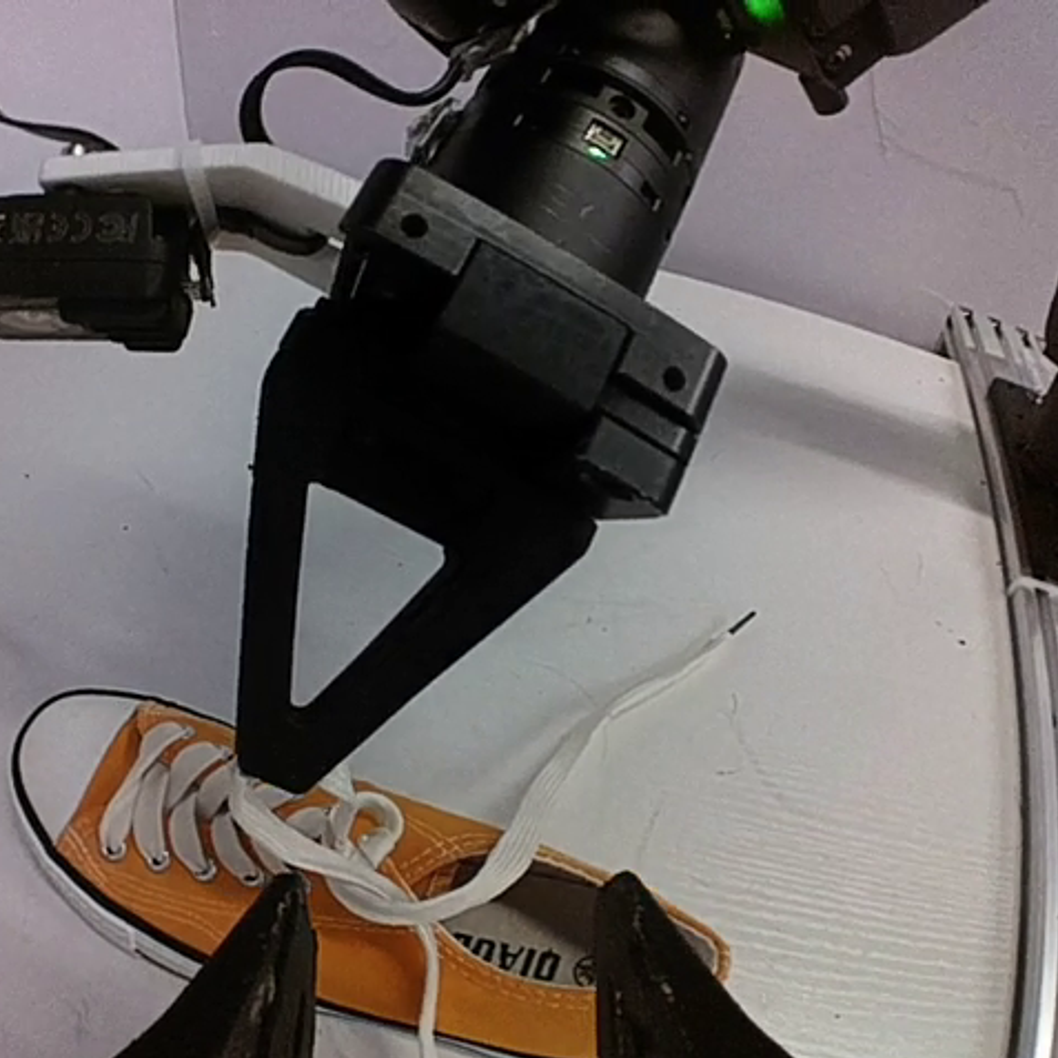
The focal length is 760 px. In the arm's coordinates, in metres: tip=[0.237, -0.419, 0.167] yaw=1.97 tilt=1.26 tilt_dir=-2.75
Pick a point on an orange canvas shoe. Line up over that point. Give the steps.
Orange canvas shoe: at (134, 797)
Going straight down, the gripper lands at: (449, 1027)
Gap right in the picture ≈ -0.102 m
Gap up in the picture ≈ 0.062 m
Picture right, in the arm's axes = (cos(yaw), sin(yaw)) = (cos(1.97), sin(1.97)) = (-0.389, 0.921)
Picture up, in the arm's axes = (-sin(yaw), cos(yaw)) = (-0.921, -0.389)
Move = gap right × picture right + gap up × picture up = -0.102 × (-0.389, 0.921) + 0.062 × (-0.921, -0.389) = (-0.017, -0.118) m
Target = tip + move = (0.237, -0.419) + (-0.017, -0.118) = (0.220, -0.537) m
Length of the move = √((-0.017)² + (-0.118)²) = 0.119 m
Lined up to begin with (within 0.02 m)? 0.119 ≥ 0.02, so no
